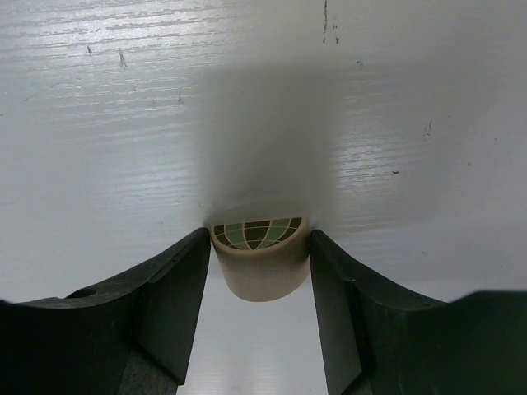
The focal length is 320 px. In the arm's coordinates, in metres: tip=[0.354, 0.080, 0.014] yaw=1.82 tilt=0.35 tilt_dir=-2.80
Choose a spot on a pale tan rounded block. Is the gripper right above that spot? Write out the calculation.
Pale tan rounded block: at (264, 275)
Where the gripper would land: (258, 236)
Error right in the image ≈ 0.004 m
Error up in the image ≈ -0.003 m
Image right, in the arm's axes = (cos(yaw), sin(yaw)) = (cos(1.82), sin(1.82)) = (-0.247, 0.969)
Image up, in the arm's axes = (-sin(yaw), cos(yaw)) = (-0.969, -0.247)
Move = error right × image right + error up × image up = 0.004 × (-0.247, 0.969) + (-0.003) × (-0.969, -0.247) = (0.002, 0.005) m
Goal = tip + move = (0.354, 0.080) + (0.002, 0.005) = (0.356, 0.085) m
Distance to move = √(0.002² + 0.005²) = 0.005 m
Lined up (within 0.02 m)? 0.005 < 0.02, so yes
